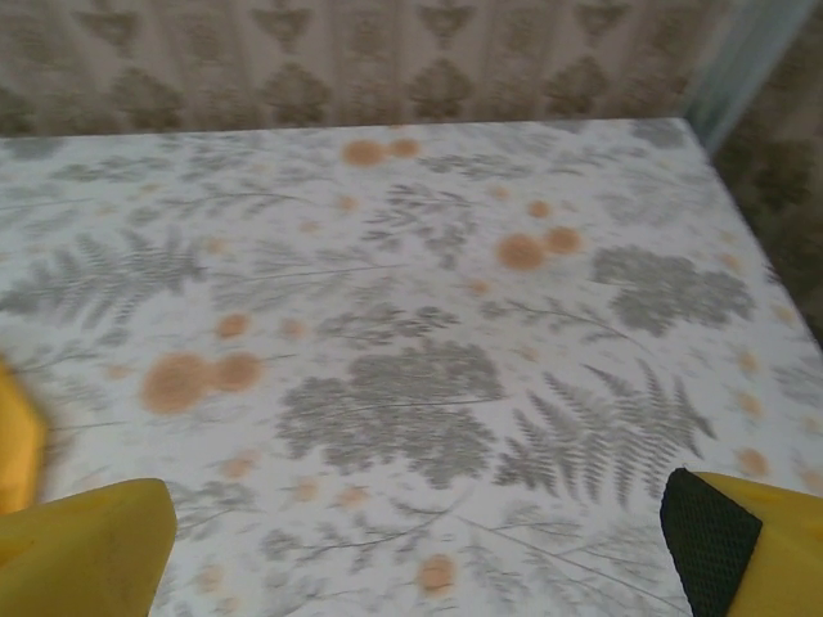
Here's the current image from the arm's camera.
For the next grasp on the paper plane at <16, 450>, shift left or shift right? Left.
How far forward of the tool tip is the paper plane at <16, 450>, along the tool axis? ~16.8 cm.
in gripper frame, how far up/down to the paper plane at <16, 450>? Down: 13.3 cm.
